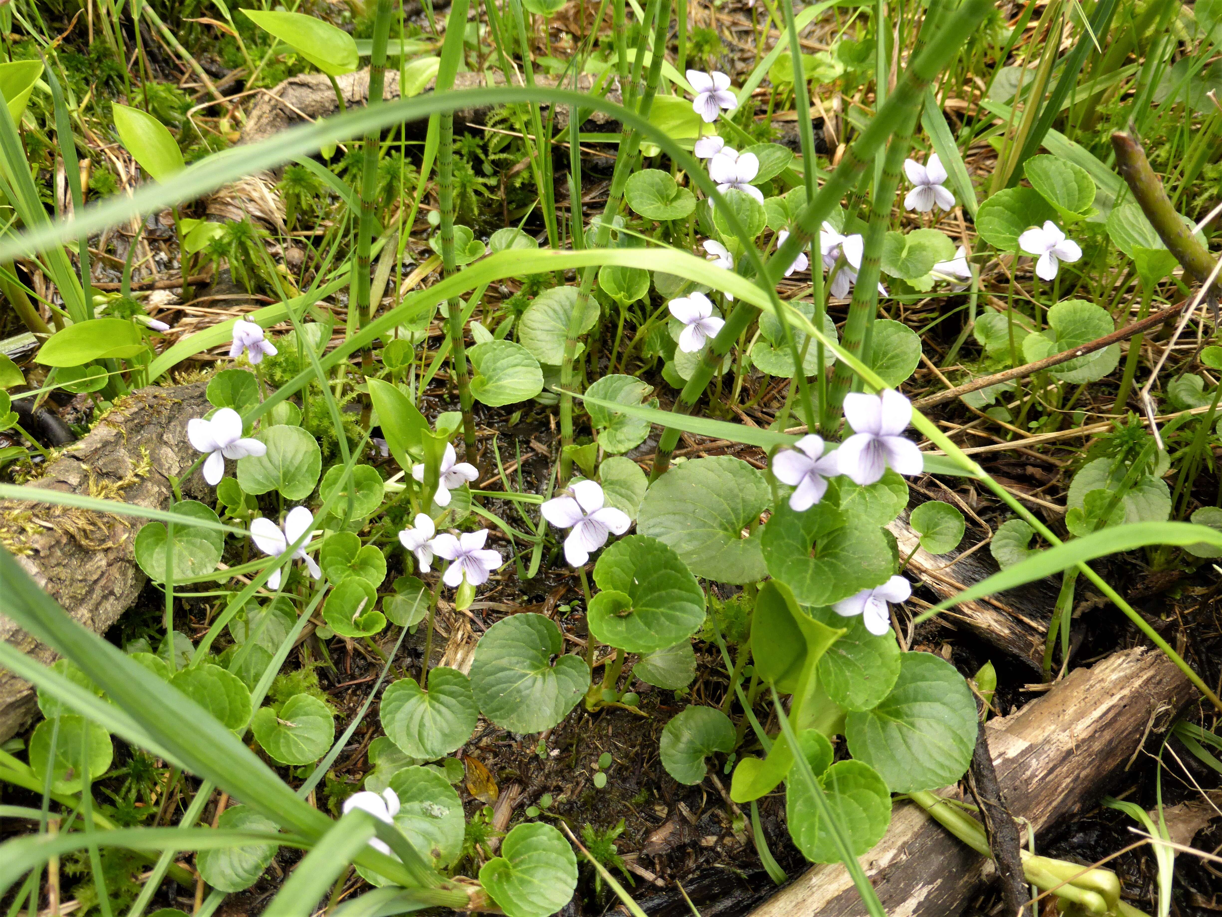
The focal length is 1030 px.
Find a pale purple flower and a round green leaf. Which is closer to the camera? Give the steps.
Pale purple flower: pixel (877, 438), depth ~ 18.6 cm
Round green leaf: pixel (918, 726), depth ~ 22.2 cm
Comparison: 18.6 < 22.2
Closer to the camera: pale purple flower
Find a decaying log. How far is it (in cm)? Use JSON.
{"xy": [355, 94], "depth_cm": 37.0}
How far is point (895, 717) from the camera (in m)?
0.225
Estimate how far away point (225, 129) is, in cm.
35.8
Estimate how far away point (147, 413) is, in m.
0.274
